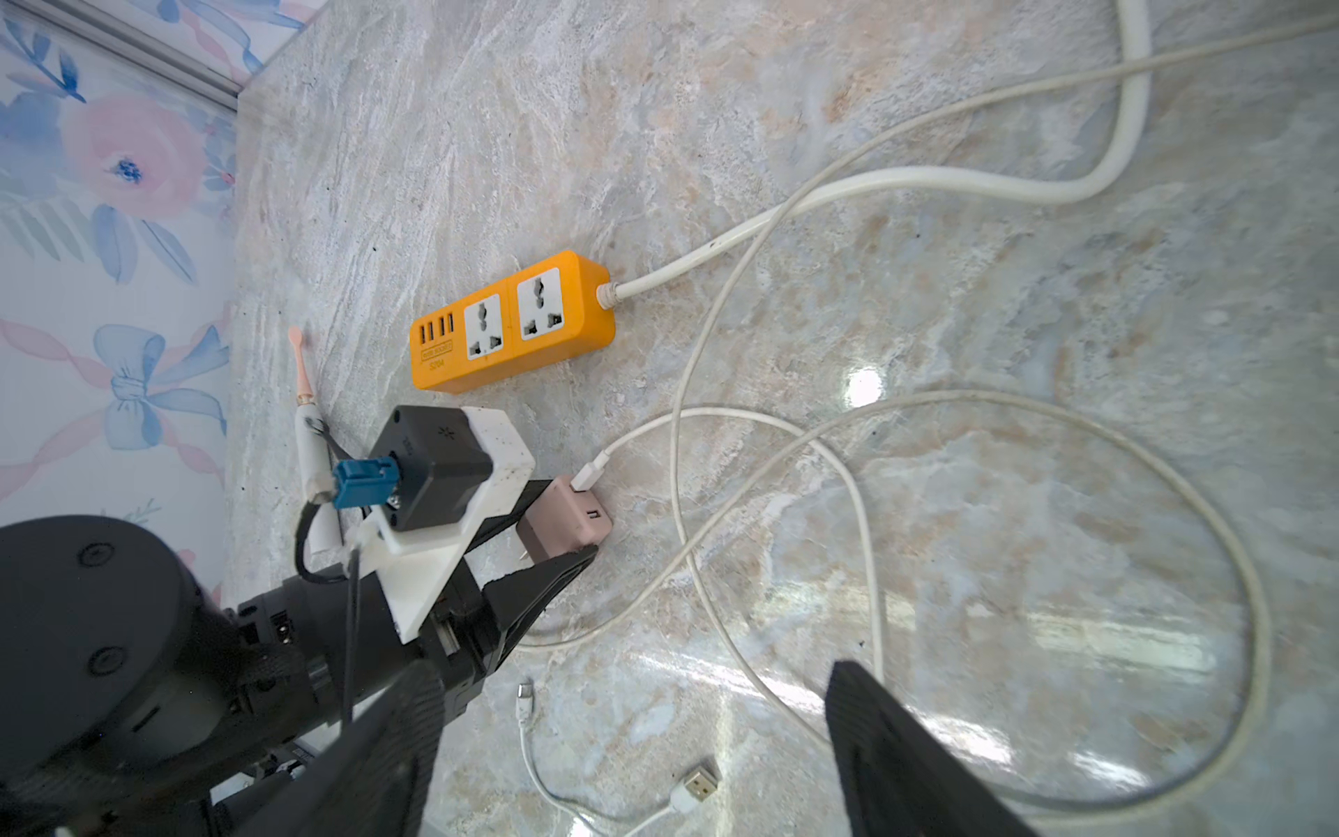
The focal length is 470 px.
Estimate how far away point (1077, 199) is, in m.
0.168
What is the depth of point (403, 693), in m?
0.083
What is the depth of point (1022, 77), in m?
0.188
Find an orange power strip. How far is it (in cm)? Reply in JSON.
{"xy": [532, 321], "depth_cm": 28.1}
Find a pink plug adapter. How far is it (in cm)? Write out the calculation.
Location: (565, 521)
Endpoints: (522, 542), (597, 498)
Apparent size = sqrt((597 - 522)^2 + (542 - 498)^2) = 87 px
Real size ≈ 5.2 cm
Depth = focal length * real size / apparent size = 470 * 5.2 / 87 = 28.1 cm
